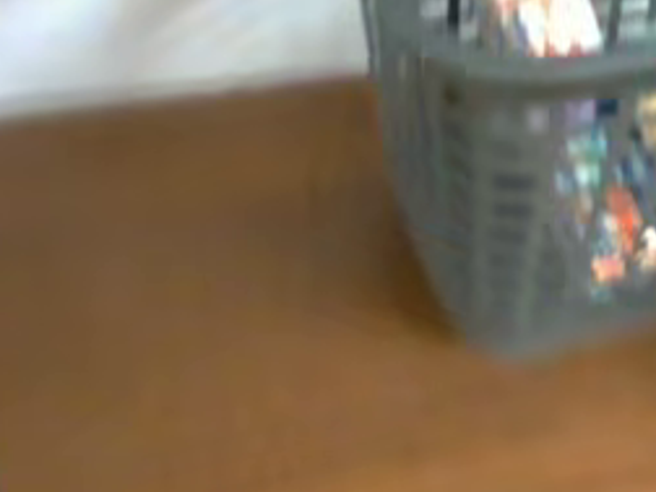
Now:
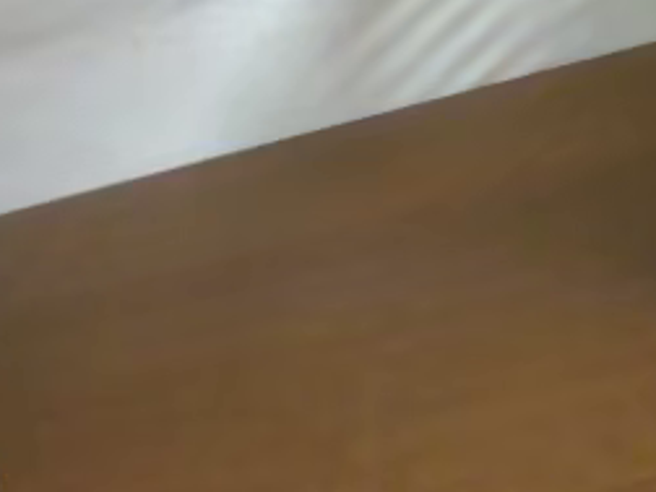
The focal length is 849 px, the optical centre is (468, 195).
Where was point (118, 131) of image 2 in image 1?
out of view
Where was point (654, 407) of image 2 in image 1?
[333, 378]
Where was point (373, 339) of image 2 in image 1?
[153, 315]
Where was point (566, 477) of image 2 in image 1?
[279, 419]
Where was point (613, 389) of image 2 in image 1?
[310, 364]
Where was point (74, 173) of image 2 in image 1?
out of view
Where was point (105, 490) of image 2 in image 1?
out of view
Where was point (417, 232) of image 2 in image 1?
[182, 227]
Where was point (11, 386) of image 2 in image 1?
out of view
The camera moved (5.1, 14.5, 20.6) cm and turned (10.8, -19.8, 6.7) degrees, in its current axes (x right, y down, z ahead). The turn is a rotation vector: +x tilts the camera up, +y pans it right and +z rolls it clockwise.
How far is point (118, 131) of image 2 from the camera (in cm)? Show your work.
In image 1: out of view, so can't triangulate
Depth ~ 62.6 cm
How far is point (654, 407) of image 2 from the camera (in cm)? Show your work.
In image 1: (333, 378)
Lens distortion: small
With the camera's turn undone = (333, 378) rotated by (-10.8, 19.8, -6.7) degrees = (665, 557)
Shift in y = 557 - 407 = 150 px
Pixels from centre = 557 - 195 = 362 px
Depth = (focal length * move down - pixels from centre * move ahead) / shift = (849 * 14.5 - 362 * 20.6) / 150 = (12310.5 - 7457.2) / 150 = 4853.3 / 150 = 32.4 cm
